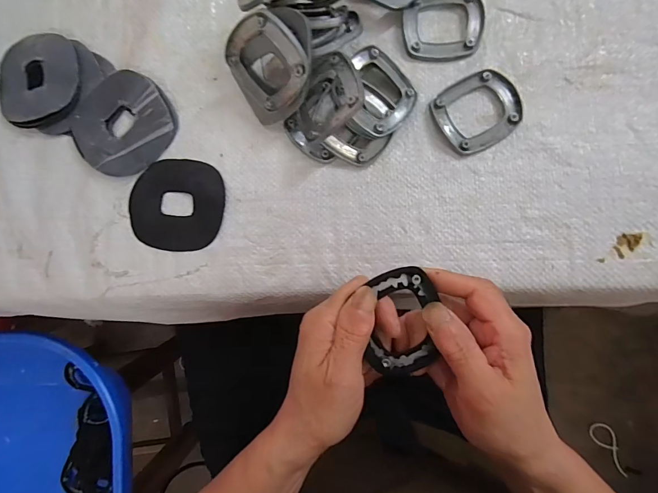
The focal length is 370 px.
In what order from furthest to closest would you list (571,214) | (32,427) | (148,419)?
1. (148,419)
2. (32,427)
3. (571,214)

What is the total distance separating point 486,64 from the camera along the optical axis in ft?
0.987

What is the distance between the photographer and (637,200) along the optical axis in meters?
0.289

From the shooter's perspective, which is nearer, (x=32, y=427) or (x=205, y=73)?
(x=205, y=73)

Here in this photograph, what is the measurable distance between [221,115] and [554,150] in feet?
0.866

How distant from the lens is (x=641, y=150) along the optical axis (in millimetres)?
291

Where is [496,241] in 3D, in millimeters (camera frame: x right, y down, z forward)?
(124, -4, 291)

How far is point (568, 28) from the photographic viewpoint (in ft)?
0.989

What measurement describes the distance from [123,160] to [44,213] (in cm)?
8.6

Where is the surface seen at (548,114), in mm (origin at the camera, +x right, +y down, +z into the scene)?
(164, -100, 296)

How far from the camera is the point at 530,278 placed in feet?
0.947

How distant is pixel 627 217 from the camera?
0.289 m

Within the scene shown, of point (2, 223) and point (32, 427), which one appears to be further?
point (32, 427)

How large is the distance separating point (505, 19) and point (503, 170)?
0.122m

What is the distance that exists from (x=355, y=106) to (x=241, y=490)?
0.264 meters

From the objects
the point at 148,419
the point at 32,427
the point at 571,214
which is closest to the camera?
the point at 571,214

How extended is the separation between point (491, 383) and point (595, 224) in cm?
16.2

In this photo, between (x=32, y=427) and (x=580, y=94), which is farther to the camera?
(x=32, y=427)

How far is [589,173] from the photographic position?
29.3 centimetres

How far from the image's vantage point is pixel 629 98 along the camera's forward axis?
0.975ft

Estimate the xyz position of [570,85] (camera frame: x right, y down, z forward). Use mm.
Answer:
(181, -123, 298)

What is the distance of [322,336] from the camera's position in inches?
8.68

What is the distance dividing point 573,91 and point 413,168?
13.1 cm
